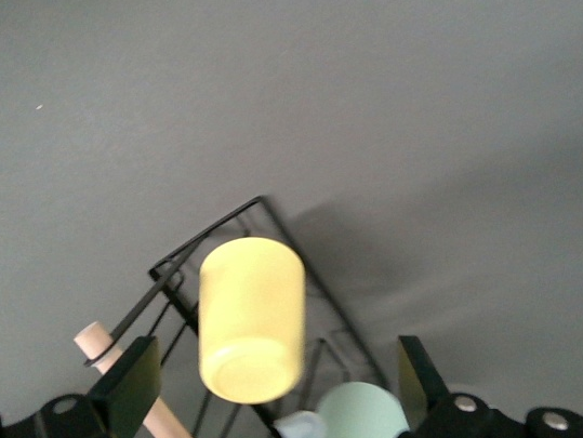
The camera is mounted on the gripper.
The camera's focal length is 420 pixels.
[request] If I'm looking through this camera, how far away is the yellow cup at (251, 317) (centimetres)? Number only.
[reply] 24.0
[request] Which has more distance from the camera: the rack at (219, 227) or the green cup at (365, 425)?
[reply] rack
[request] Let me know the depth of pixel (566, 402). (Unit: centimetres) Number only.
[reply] 39.8
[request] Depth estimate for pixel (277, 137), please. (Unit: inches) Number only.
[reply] 13.7
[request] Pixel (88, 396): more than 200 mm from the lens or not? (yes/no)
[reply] No
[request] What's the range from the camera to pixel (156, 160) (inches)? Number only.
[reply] 14.4
